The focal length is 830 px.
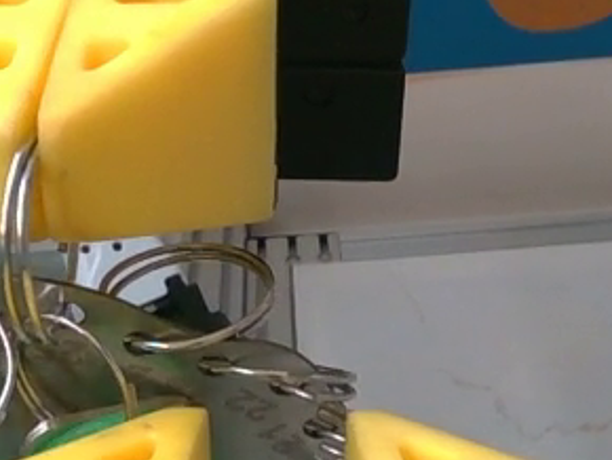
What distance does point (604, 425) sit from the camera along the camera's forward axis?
58.4cm

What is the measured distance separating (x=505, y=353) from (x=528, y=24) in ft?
0.949

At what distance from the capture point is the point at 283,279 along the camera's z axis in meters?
0.732

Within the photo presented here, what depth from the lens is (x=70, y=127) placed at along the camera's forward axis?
81 millimetres

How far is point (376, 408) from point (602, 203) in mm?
383

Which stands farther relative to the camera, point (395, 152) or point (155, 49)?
point (395, 152)

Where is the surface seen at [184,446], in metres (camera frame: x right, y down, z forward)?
(-0.012, 0.021, 0.082)

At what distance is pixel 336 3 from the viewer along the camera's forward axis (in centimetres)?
15.2

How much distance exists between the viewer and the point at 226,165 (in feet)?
0.326

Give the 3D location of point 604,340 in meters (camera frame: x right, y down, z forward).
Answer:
(0.225, 0.082, 0.647)

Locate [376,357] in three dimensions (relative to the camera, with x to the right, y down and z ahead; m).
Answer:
(0.053, 0.096, 0.647)

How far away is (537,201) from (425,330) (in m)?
0.253

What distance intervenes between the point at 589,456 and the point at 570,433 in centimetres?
2.1

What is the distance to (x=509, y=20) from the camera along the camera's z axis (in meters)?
0.723

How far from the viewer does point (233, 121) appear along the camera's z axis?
3.84 inches

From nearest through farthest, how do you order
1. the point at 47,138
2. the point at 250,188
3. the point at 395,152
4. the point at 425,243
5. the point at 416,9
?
the point at 47,138 < the point at 250,188 < the point at 395,152 < the point at 416,9 < the point at 425,243

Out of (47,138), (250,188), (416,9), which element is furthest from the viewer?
(416,9)

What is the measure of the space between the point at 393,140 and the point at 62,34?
3.34 inches

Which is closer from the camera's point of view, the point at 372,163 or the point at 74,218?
the point at 74,218

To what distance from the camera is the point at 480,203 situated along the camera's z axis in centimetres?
84.9

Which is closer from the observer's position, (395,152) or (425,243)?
(395,152)

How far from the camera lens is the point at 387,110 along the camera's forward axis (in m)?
0.159

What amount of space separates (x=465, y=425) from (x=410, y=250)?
0.744ft
